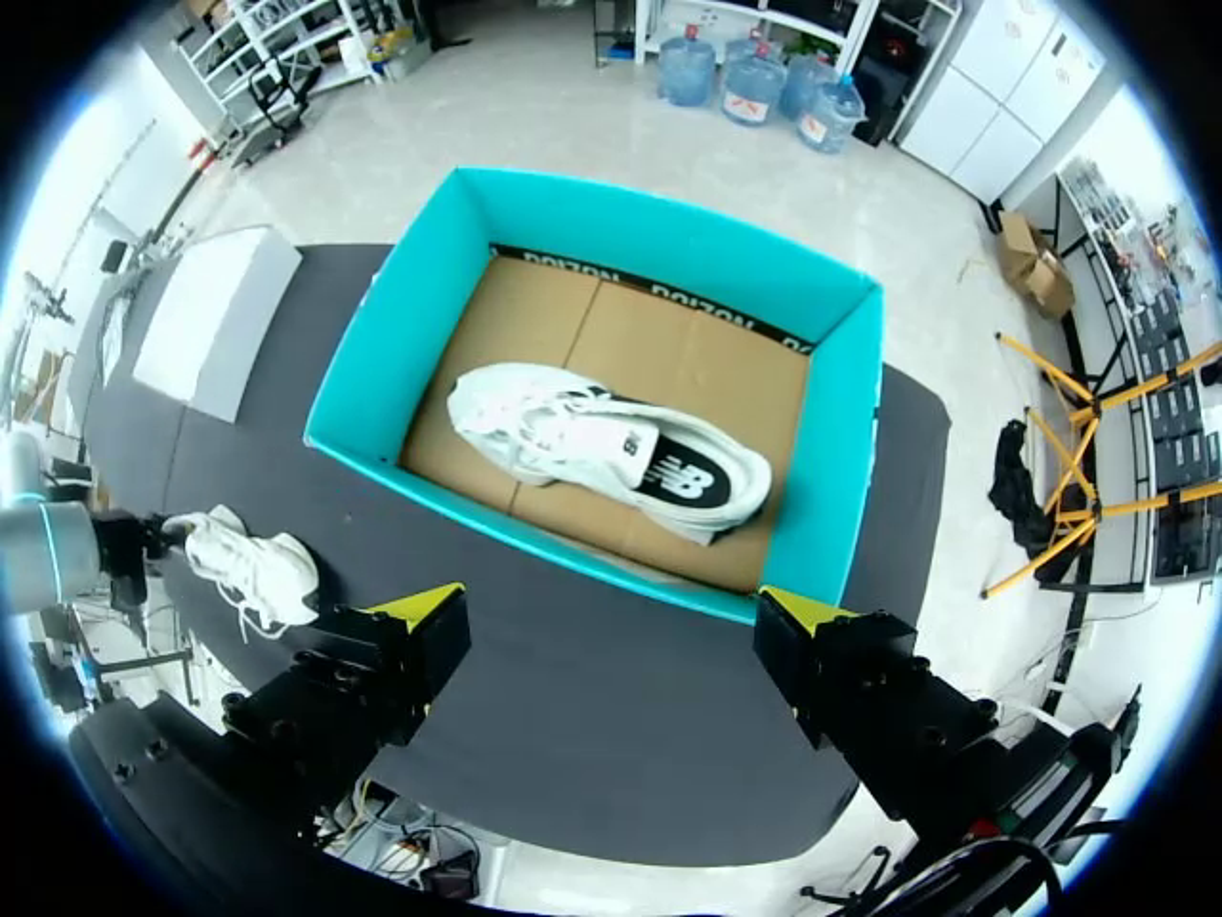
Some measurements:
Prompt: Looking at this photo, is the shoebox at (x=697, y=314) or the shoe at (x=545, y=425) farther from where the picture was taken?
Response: the shoebox

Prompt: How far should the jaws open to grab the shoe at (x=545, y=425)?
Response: 0.071 m

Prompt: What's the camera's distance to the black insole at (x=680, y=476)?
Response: 0.341 m

